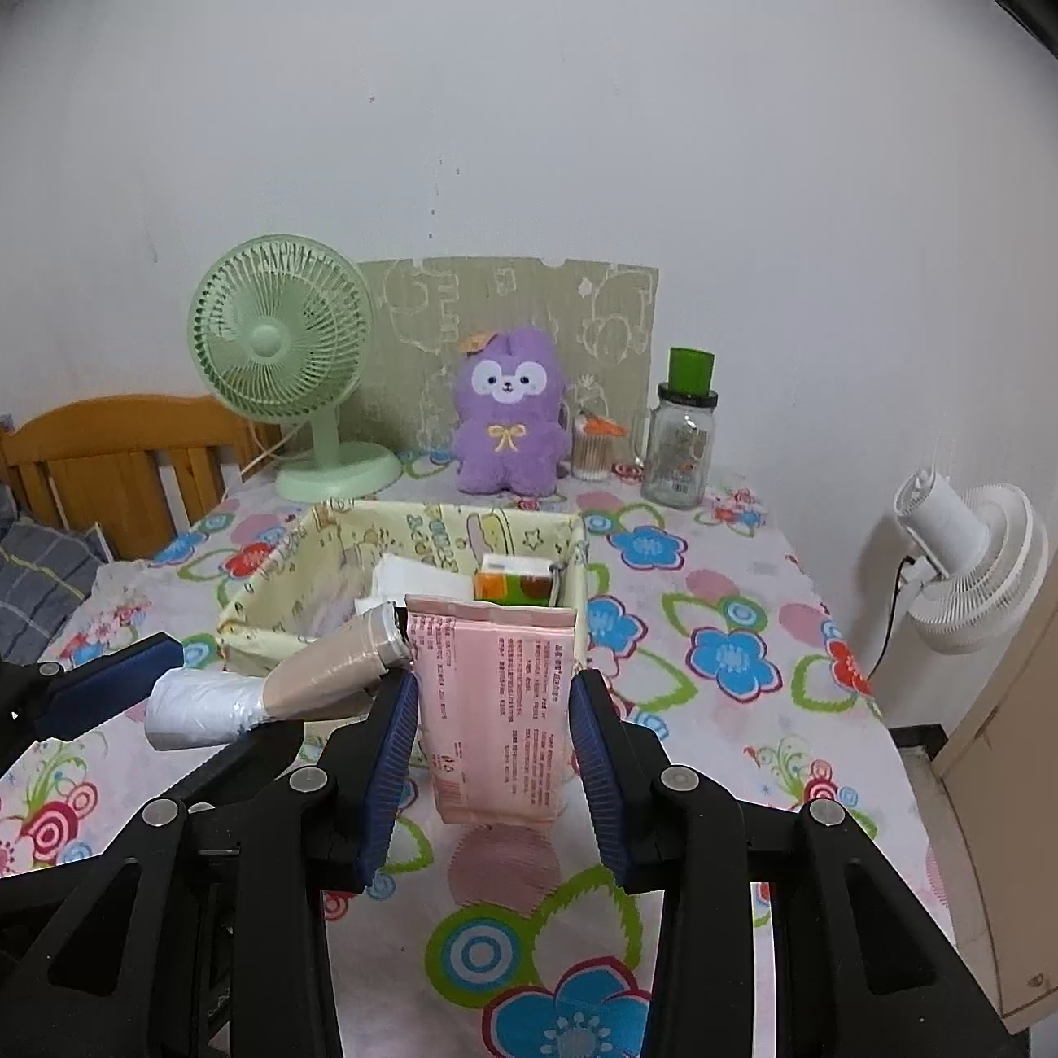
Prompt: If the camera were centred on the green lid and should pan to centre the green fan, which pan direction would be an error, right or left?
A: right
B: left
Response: A: right

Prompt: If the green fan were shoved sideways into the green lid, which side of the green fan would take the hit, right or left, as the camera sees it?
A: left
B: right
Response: B: right

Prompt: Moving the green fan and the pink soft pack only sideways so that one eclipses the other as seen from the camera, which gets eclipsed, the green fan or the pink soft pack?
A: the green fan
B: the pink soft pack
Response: A: the green fan

